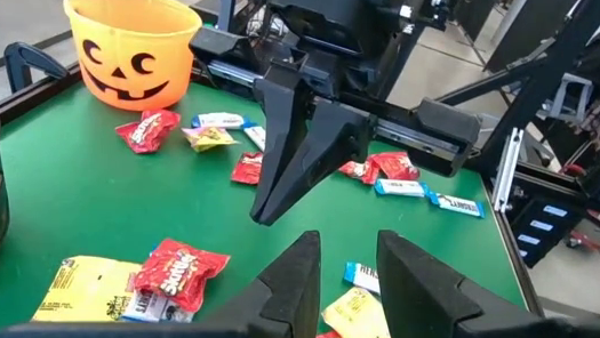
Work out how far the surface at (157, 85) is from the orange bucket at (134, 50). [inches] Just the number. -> 2.4
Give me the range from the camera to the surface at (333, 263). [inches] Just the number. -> 17.5
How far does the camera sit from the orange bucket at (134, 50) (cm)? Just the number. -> 50.6
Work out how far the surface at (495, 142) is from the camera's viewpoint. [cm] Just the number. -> 66.6
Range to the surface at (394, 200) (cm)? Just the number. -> 57.2
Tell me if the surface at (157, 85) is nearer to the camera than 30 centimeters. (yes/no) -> No
